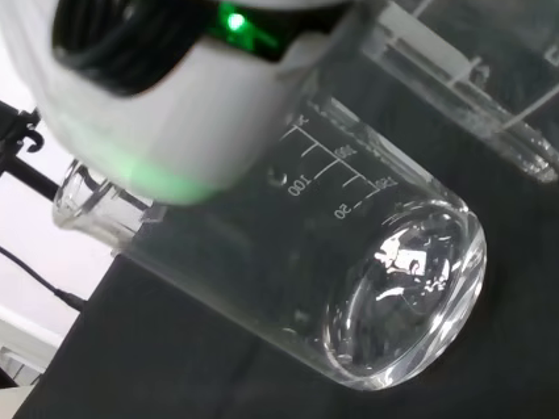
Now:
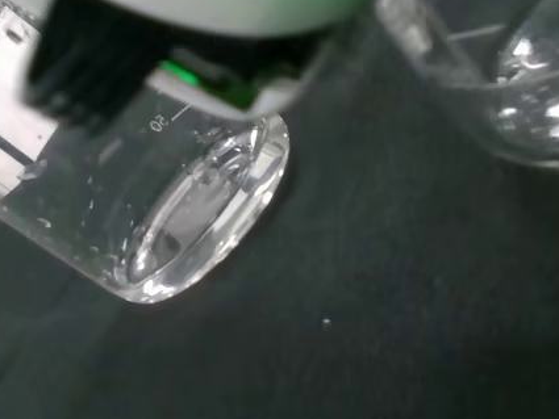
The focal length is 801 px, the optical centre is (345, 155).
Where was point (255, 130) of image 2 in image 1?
[446, 219]
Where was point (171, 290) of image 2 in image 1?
[394, 382]
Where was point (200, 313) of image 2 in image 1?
[436, 410]
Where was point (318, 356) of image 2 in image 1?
out of view
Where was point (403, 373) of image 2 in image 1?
out of view
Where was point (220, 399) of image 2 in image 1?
out of view
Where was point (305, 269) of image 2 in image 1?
[555, 380]
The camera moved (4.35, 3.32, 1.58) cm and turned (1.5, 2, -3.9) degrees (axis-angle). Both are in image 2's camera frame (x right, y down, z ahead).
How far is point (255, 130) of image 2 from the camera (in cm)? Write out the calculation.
Same point in image 1: (446, 219)
Lens distortion: small
Corrected for the turn = (446, 219) rotated by (-1.5, -2, 3.9) degrees = (413, 246)
Shift in x = 413 - 255 = 158 px
Pixels from centre = 413 - 345 = 68 px
Depth = (focal length * move right - pixels from centre * move ahead) / shift = (801 * 4.35 - 68 * 1.58) / 158 = (3484.35 - 107.44) / 158 = 3376.91 / 158 = 21.4 cm
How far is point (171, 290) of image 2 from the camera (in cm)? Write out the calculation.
Same point in image 1: (394, 382)
Lens distortion: small
Corrected for the turn = (394, 382) rotated by (-1.5, -2, 3.9) degrees = (350, 406)
Shift in x = 350 - 171 = 179 px
Pixels from centre = 350 - 345 = 5 px
Depth = (focal length * move right - pixels from centre * move ahead) / shift = (801 * 4.35 - 5 * 1.58) / 179 = (3484.35 - 7.9) / 179 = 3476.45 / 179 = 19.4 cm
